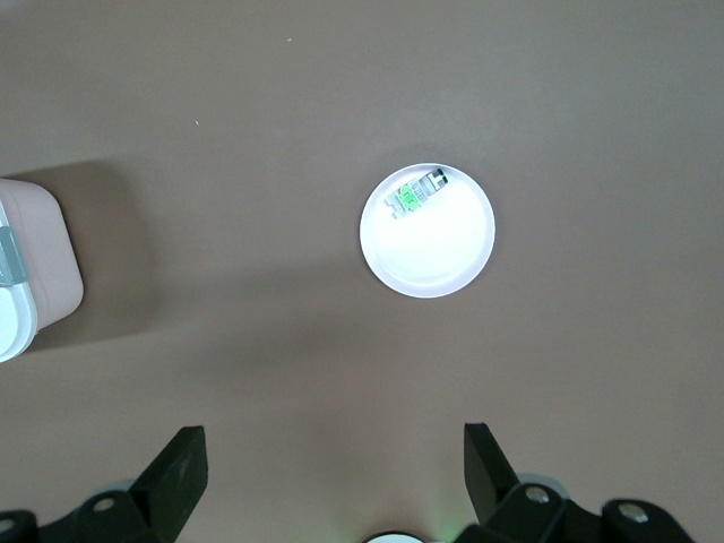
### How far does the box at pixel (33, 273) lie from the point of view of this shot? (in cm)
52.6 centimeters

### Is pixel (422, 19) further back in the scene than pixel (672, 511)?
no

### depth of the white plate at pixel (436, 255)
(in cm)
61.7 centimeters

### I want to know how far the white plate at pixel (436, 255) is from pixel (645, 318). (in cm)
31.9 centimeters

### Now find how far the box at pixel (33, 273) is from pixel (578, 359). (in cm)
73.8 centimeters

### I need the actual distance from pixel (422, 19) to pixel (519, 441), not the on-screen one. (in cm)
62.0 centimeters

### Please compute the straight-line distance between pixel (638, 405) and pixel (282, 473). (in cm)
55.7 centimeters

### Pixel (282, 473): more than 110 centimeters from the lens or not?
no

